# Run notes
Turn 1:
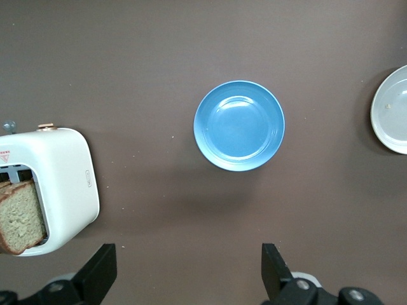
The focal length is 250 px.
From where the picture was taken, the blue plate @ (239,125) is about 555 millimetres away.
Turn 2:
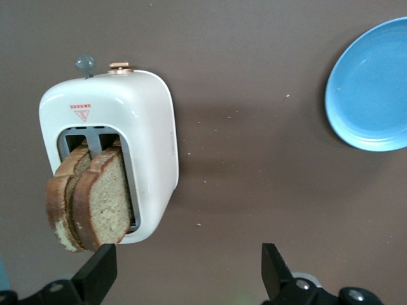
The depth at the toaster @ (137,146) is 287 millimetres.
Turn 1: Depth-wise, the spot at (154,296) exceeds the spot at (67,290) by 535 millimetres.
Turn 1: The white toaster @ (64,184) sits 454 millimetres from the camera.
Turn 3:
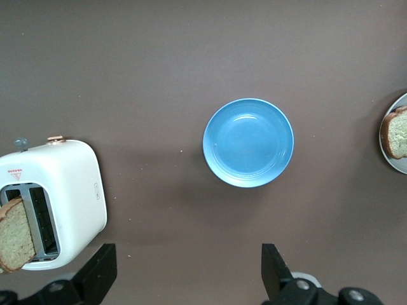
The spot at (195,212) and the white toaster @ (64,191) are 291 millimetres apart.
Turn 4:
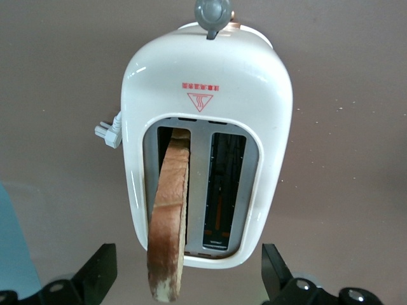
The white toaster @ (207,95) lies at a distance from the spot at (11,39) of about 320 millimetres.
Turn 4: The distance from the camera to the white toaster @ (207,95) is 163 millimetres.
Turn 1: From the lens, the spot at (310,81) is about 544 millimetres away.
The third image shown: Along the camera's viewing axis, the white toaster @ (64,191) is 433 millimetres out.
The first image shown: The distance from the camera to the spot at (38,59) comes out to 546 millimetres.
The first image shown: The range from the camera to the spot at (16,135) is 425 millimetres.
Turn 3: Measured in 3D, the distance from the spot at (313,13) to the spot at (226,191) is 427 millimetres.
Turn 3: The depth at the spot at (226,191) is 587 millimetres.
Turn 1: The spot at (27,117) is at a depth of 567 millimetres.
